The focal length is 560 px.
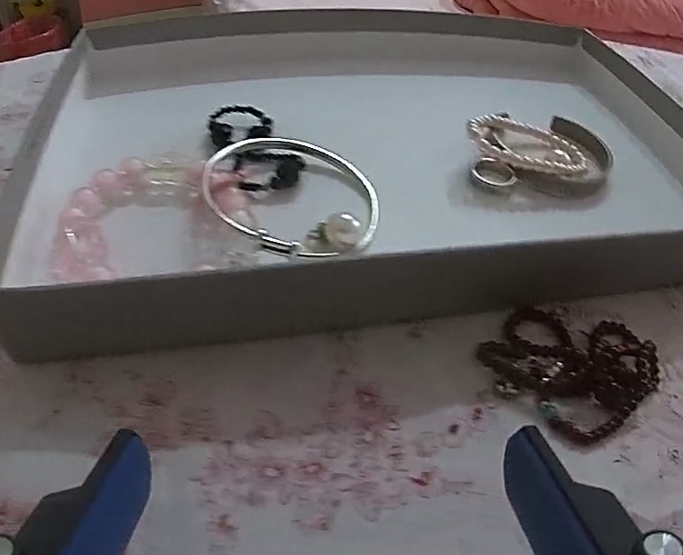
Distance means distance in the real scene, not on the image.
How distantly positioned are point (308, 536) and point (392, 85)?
0.811 feet

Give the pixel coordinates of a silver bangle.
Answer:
(373, 196)

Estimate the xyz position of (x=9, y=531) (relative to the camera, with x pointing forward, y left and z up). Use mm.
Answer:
(121, 91, -69)

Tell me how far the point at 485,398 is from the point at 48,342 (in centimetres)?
13.7

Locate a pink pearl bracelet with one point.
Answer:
(521, 151)

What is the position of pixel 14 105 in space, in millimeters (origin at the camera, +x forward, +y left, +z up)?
(280, 195, 105)

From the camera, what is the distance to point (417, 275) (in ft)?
0.54

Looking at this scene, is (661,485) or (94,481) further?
(661,485)

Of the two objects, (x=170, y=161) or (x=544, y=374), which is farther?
(x=170, y=161)

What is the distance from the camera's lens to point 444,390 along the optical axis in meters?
0.17

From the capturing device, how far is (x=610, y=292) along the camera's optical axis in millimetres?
196

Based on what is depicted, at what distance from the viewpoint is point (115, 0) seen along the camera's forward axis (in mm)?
1608

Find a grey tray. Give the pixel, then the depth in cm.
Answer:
(377, 295), 16.7 cm

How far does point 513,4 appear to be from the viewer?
110.6 centimetres

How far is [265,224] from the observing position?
0.21 metres

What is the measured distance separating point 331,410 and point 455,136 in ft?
0.54

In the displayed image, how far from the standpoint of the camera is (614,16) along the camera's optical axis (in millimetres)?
1074

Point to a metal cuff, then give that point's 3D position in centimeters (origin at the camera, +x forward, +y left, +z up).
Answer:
(598, 151), at (26.3, -13.4, 6.7)

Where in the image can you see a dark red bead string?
[576,367]

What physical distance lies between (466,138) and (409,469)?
0.585ft

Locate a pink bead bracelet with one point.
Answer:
(88, 223)

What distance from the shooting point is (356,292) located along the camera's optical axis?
164 mm

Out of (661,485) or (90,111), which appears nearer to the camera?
(661,485)
